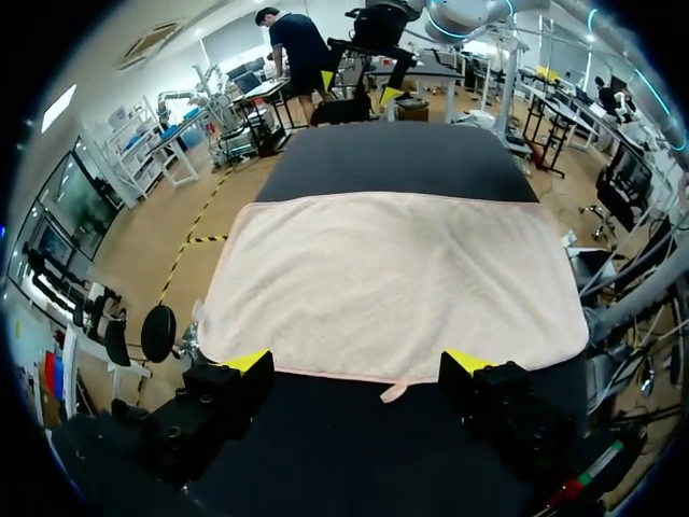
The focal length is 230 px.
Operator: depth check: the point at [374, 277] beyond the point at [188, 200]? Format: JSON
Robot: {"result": false}
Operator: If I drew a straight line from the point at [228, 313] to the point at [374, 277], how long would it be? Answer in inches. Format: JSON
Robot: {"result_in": 9.5}
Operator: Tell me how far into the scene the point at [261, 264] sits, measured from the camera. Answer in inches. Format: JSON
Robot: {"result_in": 14.7}
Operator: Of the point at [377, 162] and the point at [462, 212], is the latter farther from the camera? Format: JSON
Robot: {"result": false}
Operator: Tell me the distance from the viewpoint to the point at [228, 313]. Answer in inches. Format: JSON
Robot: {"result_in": 12.9}
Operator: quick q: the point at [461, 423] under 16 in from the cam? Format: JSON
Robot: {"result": true}
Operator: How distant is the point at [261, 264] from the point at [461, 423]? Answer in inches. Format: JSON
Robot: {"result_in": 15.5}
